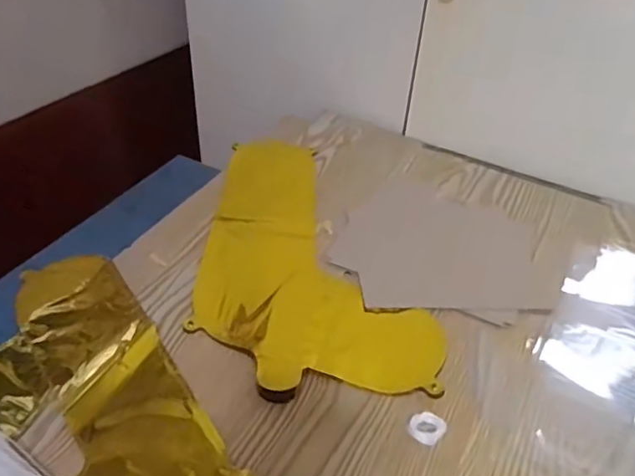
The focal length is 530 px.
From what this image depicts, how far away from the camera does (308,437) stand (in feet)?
1.487

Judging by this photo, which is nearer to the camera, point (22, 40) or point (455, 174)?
point (455, 174)

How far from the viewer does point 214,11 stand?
0.949m

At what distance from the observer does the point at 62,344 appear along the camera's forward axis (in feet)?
1.658

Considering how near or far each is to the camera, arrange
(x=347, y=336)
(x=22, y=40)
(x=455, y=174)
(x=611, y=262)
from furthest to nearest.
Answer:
(x=22, y=40)
(x=455, y=174)
(x=611, y=262)
(x=347, y=336)

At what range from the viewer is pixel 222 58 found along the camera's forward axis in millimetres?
984

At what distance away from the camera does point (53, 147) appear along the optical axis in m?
0.984

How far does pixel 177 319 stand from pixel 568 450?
35.8 cm

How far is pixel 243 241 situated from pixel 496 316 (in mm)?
281

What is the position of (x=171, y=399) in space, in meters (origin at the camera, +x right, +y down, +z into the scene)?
(-0.129, 0.142, 0.465)

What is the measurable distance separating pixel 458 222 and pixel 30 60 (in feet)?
2.628

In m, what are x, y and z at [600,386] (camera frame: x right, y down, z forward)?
(0.247, 0.129, 0.512)

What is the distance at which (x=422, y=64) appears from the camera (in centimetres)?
75.8

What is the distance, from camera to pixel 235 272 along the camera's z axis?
0.574 meters

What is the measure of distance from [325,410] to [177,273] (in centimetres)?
22.1

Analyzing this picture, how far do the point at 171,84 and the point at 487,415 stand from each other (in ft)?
3.232

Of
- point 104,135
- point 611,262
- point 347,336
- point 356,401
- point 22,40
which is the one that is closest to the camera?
point 356,401

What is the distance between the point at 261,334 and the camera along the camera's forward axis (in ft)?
1.721

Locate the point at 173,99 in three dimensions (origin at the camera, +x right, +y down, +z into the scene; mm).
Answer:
(-339, -327, 1195)

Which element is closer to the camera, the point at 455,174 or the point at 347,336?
the point at 347,336

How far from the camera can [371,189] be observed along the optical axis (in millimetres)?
716

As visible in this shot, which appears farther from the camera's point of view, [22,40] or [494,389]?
[22,40]

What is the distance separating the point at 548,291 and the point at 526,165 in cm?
23.2
